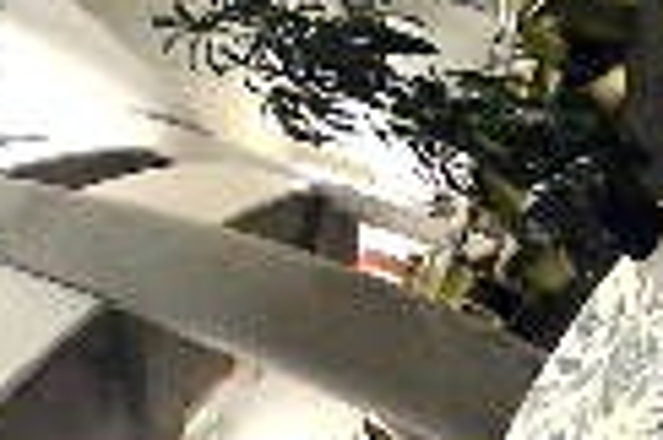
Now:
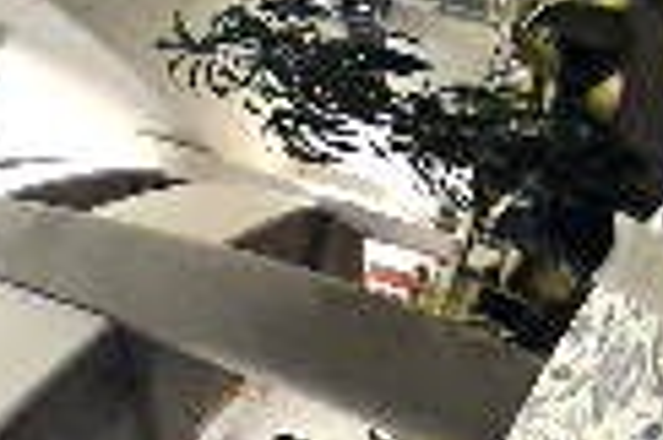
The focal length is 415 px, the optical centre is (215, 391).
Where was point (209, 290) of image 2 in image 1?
[203, 272]
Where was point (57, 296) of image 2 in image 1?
[47, 275]
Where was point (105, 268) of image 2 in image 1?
[98, 249]
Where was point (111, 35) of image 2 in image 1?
[106, 12]
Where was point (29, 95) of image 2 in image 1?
[21, 72]
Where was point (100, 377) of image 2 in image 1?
[92, 358]
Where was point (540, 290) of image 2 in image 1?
[536, 281]
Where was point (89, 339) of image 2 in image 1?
[82, 320]
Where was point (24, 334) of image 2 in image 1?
[15, 314]
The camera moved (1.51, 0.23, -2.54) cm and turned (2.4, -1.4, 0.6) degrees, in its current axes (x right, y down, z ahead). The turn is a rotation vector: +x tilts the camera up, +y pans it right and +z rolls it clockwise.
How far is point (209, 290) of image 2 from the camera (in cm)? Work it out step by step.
In image 1: (203, 272)
Lens distortion: small
Without the rotation = (203, 272) rotated by (-2.4, 1.4, -0.6) degrees = (212, 291)
Shift in x = 212 - 209 = 3 px, too small to triangulate
Estimated depth ≈ 198.9 cm
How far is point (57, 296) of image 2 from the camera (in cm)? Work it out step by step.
In image 1: (47, 275)
Lens distortion: too large to triangulate
Estimated depth ≈ 235.9 cm
